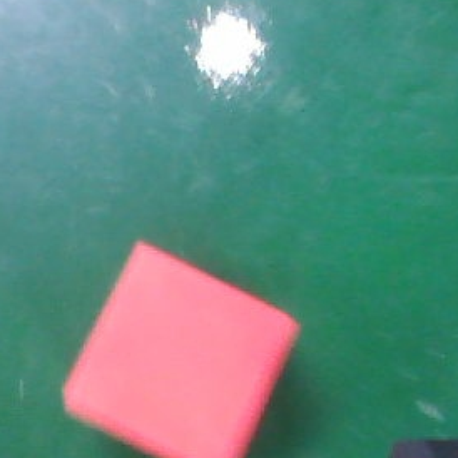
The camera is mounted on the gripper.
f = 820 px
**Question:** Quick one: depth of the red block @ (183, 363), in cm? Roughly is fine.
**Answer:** Around 17cm.

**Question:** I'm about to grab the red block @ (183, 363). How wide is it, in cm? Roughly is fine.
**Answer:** Around 4cm.

